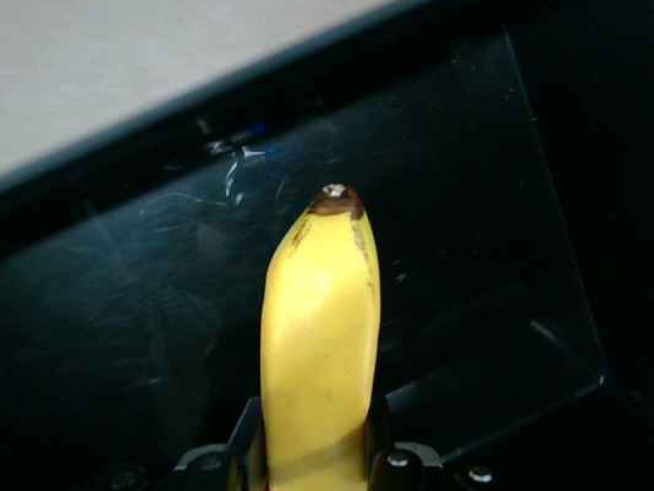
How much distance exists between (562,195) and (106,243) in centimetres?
22.8

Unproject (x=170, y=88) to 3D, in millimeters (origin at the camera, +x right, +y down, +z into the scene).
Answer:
(-65, -65, 200)

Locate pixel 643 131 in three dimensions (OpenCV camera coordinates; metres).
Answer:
(0.126, -0.045, 0.182)

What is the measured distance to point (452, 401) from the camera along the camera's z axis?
26.6 cm

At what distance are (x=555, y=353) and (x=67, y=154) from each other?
0.258 meters

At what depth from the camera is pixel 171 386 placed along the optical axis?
0.808 ft

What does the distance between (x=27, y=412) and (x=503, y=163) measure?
0.884 ft

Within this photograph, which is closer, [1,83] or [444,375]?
[1,83]

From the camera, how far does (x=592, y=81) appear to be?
19.5 centimetres

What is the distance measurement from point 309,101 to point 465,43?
0.259 feet

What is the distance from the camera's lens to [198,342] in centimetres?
24.2

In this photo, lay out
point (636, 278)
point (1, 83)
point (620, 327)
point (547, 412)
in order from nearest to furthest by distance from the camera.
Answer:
point (1, 83)
point (636, 278)
point (620, 327)
point (547, 412)

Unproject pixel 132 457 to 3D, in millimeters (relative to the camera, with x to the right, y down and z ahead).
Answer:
(-103, 112, 253)

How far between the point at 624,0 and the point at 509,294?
5.73 inches

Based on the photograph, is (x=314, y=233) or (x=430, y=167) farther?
(x=430, y=167)

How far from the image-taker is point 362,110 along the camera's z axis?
223 mm

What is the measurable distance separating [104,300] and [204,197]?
0.070 meters

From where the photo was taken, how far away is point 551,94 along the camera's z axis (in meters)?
0.219

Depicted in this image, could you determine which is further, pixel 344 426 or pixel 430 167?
pixel 430 167

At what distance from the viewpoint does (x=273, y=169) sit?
225mm

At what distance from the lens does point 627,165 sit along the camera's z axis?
197mm

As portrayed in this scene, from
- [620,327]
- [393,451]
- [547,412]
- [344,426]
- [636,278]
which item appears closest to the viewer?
[393,451]

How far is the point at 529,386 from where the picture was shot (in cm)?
26.9
